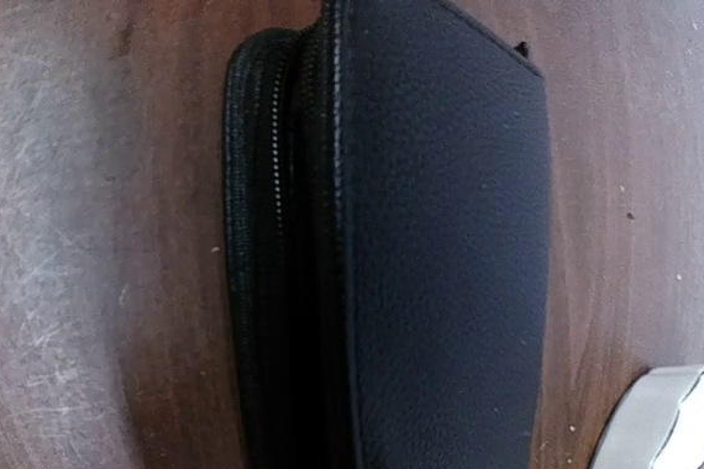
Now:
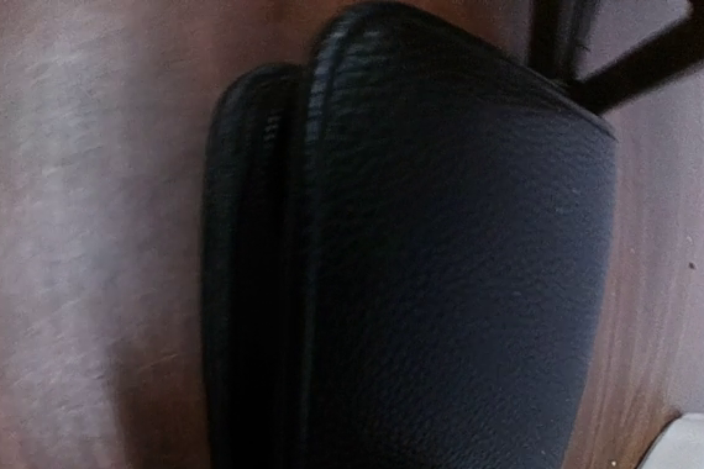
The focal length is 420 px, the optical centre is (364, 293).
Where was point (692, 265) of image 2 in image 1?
[630, 215]
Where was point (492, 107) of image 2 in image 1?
moved
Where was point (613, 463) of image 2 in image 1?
[571, 428]
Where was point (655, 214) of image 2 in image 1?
[571, 167]
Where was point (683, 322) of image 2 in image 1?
[631, 275]
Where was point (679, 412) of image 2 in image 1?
[646, 368]
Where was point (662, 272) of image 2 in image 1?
[592, 226]
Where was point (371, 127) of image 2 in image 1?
moved
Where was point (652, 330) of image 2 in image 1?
[590, 287]
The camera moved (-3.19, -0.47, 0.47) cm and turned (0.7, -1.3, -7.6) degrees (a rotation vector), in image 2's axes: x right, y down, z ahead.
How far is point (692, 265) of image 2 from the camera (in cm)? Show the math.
Same point in image 1: (630, 215)
Lens distortion: too large to triangulate
Depth by eye: about 18.9 cm
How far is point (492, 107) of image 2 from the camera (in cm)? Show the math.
Same point in image 1: it moved, so can't triangulate
Depth by eye: about 7.6 cm
